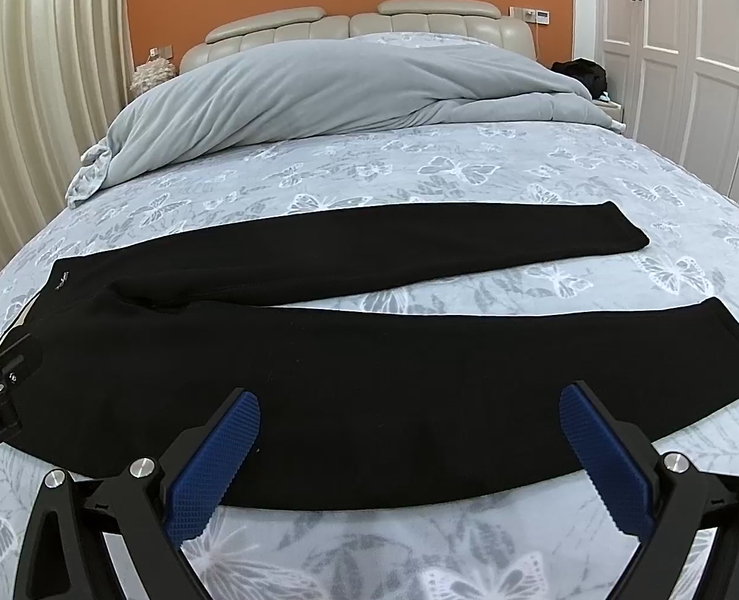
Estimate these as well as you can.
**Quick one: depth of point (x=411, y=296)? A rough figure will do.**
35 centimeters

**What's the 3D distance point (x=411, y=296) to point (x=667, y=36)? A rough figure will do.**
187 centimeters

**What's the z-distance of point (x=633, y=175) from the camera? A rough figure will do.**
58 centimeters

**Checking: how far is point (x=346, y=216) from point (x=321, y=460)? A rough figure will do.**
32 centimeters

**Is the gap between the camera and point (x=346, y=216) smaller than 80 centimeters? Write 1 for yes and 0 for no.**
1

